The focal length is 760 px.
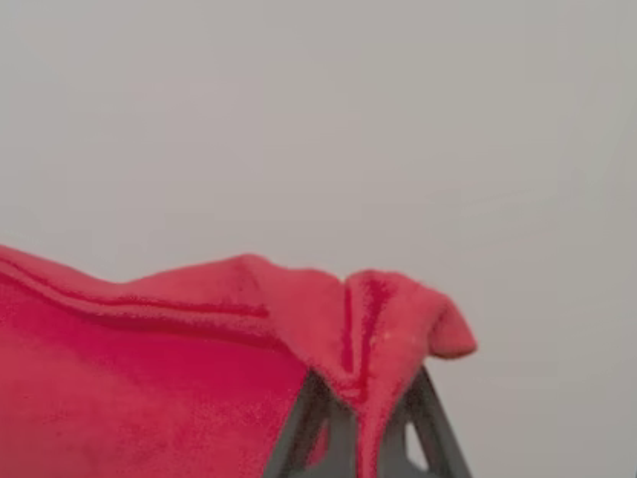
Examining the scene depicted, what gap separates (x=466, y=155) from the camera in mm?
336

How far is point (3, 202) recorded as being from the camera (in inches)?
16.61

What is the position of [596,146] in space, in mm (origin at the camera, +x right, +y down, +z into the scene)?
(121, -40, 321)

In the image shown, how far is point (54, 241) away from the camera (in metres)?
0.428

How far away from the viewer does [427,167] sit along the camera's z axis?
34.3 cm

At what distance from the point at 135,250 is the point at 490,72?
0.213 metres

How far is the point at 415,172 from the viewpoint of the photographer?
0.346 m

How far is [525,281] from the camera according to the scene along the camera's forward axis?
35.7cm

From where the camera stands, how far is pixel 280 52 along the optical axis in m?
0.337

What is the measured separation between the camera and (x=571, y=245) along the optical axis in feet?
1.127

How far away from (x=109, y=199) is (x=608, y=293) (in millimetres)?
257

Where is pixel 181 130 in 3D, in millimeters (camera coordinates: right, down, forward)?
(-66, -52, 369)

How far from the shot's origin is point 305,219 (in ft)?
1.228

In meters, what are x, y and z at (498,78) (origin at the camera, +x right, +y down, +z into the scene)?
(0.077, -0.068, 0.317)
